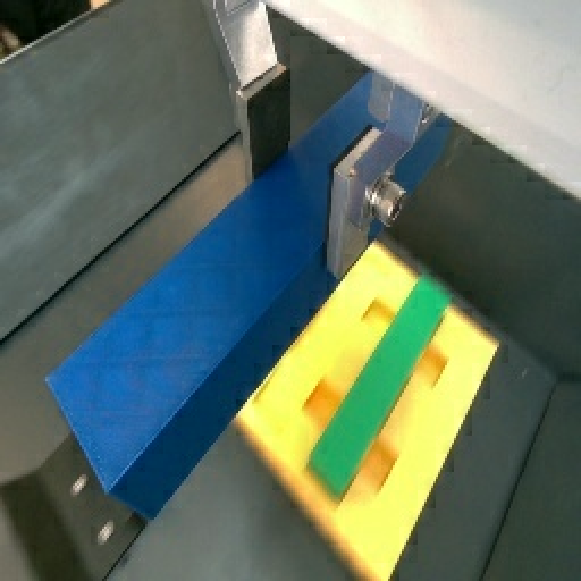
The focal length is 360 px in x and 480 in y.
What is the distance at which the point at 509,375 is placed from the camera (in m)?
0.428

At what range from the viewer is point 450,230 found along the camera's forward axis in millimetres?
433

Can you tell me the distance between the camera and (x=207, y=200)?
1.804 ft

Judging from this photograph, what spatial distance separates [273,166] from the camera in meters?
0.147

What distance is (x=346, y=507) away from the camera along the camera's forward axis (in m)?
0.323

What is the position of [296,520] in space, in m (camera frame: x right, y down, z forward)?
(0.013, 0.180, 0.367)

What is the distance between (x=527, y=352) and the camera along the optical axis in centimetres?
43.6

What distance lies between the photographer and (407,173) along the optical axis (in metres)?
0.166

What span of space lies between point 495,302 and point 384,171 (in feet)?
1.326

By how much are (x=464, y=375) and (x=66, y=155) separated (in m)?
0.539

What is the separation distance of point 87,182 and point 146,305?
17.85 inches

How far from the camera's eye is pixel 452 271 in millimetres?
460

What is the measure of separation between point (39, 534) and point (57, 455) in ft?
0.209

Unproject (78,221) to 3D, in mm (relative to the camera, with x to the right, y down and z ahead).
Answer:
(-285, -72, 487)

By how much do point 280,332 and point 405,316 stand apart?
27.4 cm

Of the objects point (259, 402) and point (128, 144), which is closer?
point (259, 402)

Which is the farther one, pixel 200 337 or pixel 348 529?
pixel 348 529

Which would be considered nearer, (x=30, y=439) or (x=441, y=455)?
(x=441, y=455)

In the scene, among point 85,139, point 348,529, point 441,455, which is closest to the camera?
point 348,529

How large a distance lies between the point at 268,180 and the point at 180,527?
326mm

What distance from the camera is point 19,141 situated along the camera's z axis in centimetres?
45.1

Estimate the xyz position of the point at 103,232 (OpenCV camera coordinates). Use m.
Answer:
(-0.259, -0.062, 0.504)

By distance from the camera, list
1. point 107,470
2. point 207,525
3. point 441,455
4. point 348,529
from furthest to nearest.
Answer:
point 207,525
point 441,455
point 348,529
point 107,470
